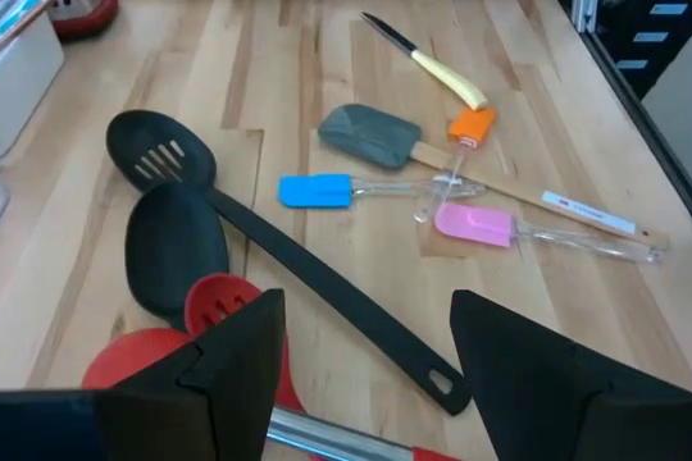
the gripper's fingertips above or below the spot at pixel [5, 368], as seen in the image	above
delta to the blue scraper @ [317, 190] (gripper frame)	left: 2 cm, down: 3 cm and forward: 24 cm
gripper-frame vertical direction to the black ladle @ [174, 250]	down
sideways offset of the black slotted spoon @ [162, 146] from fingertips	left: 16 cm
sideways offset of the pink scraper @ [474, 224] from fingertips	right: 10 cm
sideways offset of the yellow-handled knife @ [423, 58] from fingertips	right: 9 cm
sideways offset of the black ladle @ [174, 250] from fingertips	left: 12 cm
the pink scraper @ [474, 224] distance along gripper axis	21 cm
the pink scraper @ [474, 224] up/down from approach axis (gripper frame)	down: 5 cm
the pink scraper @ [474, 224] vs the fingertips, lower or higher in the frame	higher
